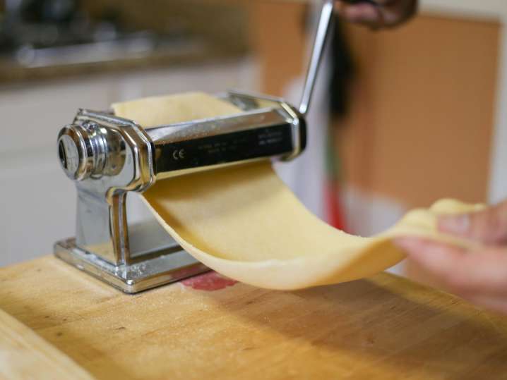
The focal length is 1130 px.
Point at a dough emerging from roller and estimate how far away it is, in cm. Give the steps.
Position in the image: (265, 217)
Edge pixels: (113, 107), (469, 242)
Apparent size = √((469 - 113)² + (242 - 107)²) = 381 px
Actual size ≈ 30.2 cm
Depth = focal length × actual size / apparent size = 1130 × 30.2 / 381 = 89.6 cm
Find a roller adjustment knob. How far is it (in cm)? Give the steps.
Position in the image: (81, 151)
Edge pixels: (77, 124), (85, 178)
Apparent size = √((85 - 77)² + (178 - 124)²) = 55 px
Actual size ≈ 4.2 cm
Depth = focal length × actual size / apparent size = 1130 × 4.2 / 55 = 86.3 cm
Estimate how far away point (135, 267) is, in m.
0.899
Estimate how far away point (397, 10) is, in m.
1.074
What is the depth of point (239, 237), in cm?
89.1
